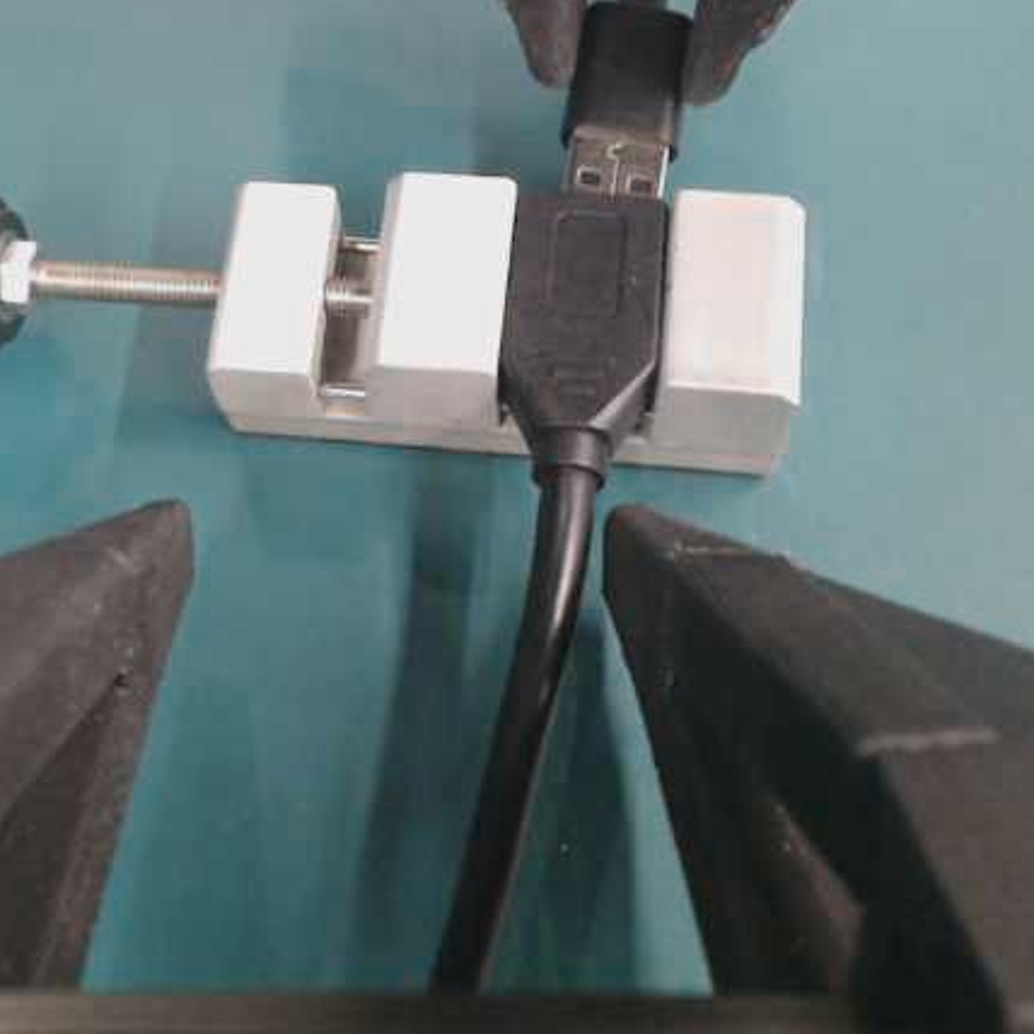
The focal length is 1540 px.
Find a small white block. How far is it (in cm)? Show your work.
Position in the image: (443, 262)
Edge pixels: (425, 423), (446, 175)
Size in pixels = √((446 - 425)² + (423 - 175)²) = 249 px
Real size ≈ 2.8 cm
Distance = focal length · real size / size in pixels = 1540 · 2.8 / 249 = 17.3 cm
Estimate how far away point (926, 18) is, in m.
0.209
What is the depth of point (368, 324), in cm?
17.2
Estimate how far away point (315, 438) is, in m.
0.188
